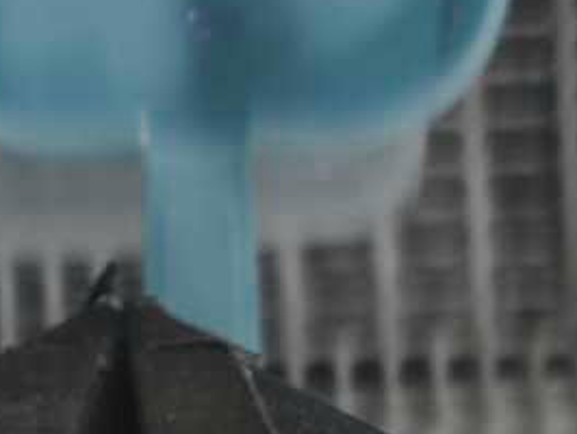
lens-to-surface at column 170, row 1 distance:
34.6 centimeters
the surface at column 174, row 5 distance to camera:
34.6 centimeters
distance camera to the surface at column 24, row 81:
34.0 centimeters
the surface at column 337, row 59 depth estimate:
34.6 centimeters
